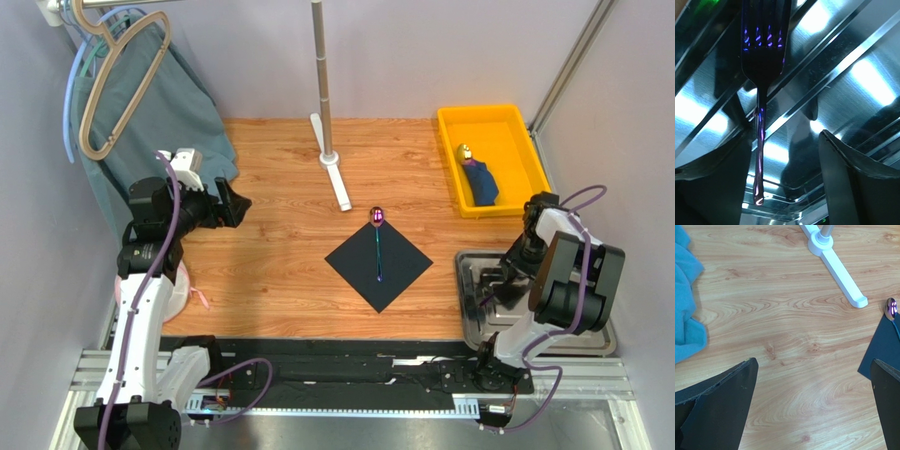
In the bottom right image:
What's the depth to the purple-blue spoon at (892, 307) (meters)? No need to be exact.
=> ~0.46 metres.
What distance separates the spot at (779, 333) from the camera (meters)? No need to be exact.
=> ~0.41 metres.
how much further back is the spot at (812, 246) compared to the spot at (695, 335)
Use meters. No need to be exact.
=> ~0.11 metres.
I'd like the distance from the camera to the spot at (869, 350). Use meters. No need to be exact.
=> ~0.44 metres.
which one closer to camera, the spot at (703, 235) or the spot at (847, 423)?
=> The spot at (847, 423).
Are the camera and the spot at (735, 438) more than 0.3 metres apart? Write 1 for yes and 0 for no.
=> 0
